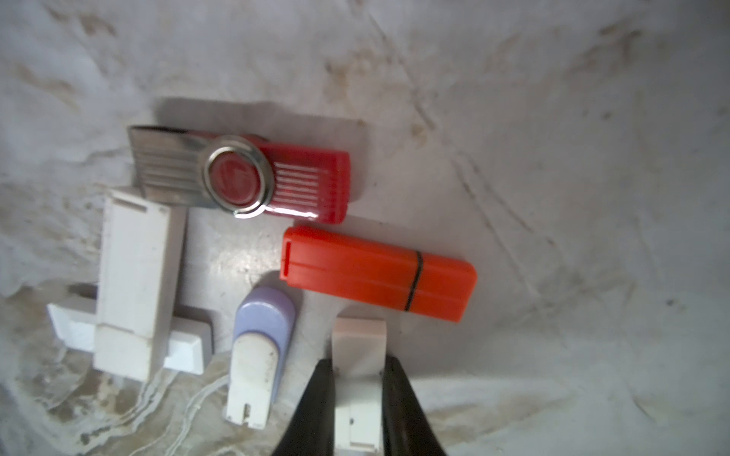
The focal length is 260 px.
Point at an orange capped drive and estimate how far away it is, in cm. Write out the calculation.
Pixel: (377, 272)
Opposite edges: (281, 252), (471, 294)
Apparent size = sqrt((471 - 281)^2 + (294 - 252)^2) = 195 px
Real size ≈ 5.5 cm
Depth = focal length * real size / apparent size = 260 * 5.5 / 195 = 7.3 cm
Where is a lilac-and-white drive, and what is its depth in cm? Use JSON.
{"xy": [260, 348], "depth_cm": 8.3}
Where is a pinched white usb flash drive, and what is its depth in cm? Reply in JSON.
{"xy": [358, 342], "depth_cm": 8.4}
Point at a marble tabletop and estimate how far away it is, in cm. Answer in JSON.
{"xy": [552, 197], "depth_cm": 6.9}
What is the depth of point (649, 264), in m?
0.074
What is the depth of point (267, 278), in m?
0.085
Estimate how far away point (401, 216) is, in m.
0.074
